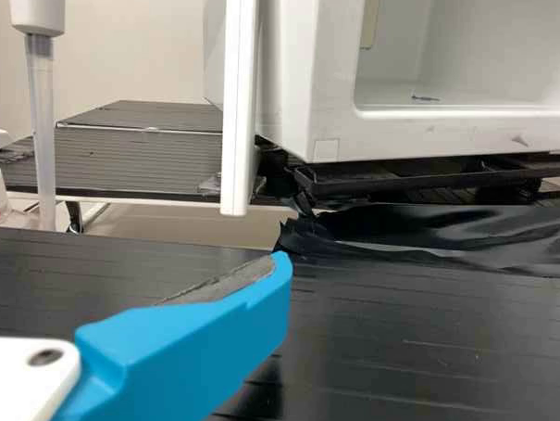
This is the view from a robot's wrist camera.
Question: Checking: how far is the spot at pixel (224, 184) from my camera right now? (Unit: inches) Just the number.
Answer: 11.3

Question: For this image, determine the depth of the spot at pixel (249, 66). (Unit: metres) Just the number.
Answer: 0.272

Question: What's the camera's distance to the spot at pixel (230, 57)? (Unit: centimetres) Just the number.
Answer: 27.2

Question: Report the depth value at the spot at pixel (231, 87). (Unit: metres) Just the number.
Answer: 0.274

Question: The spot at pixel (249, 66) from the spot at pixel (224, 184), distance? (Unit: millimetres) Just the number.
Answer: 79

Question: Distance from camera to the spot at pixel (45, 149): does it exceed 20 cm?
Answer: yes

